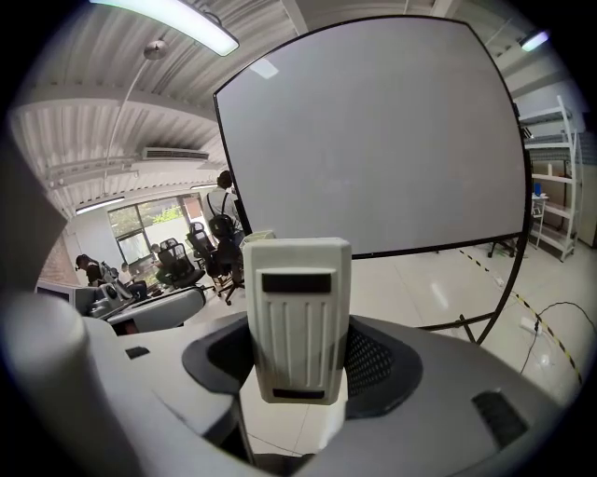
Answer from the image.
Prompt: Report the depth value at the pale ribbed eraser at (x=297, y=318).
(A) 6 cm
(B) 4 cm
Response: (A)

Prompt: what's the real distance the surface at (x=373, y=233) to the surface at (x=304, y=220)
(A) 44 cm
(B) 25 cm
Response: (B)

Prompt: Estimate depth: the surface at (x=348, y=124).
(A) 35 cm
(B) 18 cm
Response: (A)

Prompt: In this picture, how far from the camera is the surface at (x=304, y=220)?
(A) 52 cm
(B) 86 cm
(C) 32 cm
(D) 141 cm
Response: (A)

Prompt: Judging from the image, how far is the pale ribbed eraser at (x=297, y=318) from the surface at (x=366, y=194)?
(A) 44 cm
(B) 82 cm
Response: (A)

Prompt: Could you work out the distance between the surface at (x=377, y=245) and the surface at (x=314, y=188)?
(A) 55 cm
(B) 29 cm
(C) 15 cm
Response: (B)

